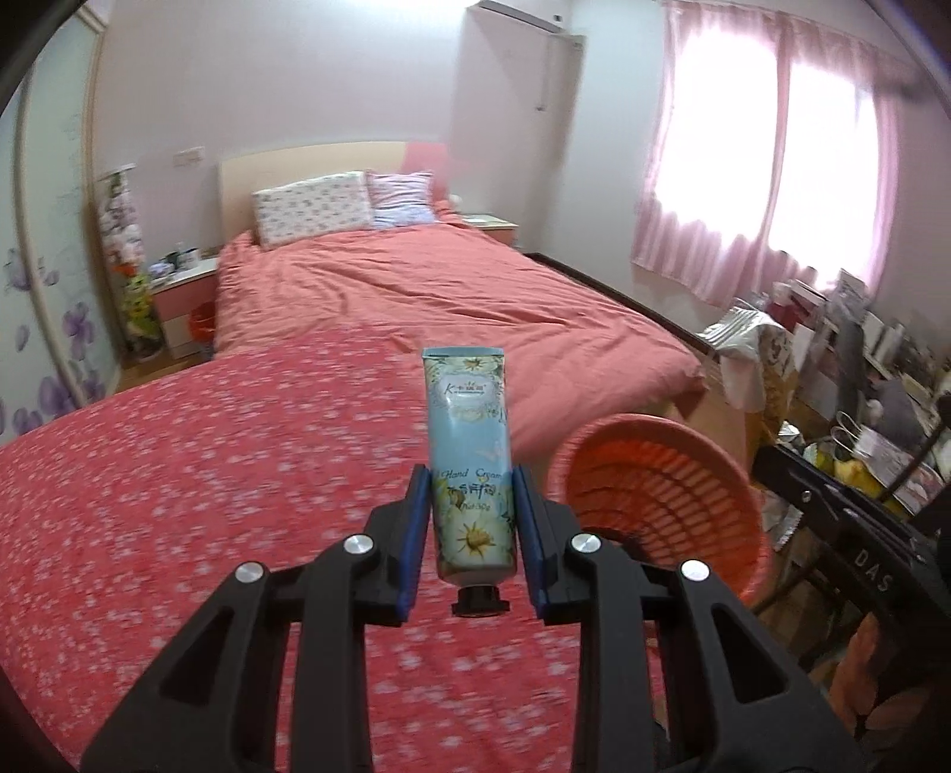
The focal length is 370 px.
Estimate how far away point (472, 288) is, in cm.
131.8
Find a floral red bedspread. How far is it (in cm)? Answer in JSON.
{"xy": [206, 471], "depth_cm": 27.5}
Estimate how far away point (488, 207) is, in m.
2.574
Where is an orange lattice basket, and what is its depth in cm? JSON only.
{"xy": [648, 478], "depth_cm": 44.9}
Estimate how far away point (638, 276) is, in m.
2.374
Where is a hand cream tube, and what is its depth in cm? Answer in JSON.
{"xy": [470, 457], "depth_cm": 11.6}
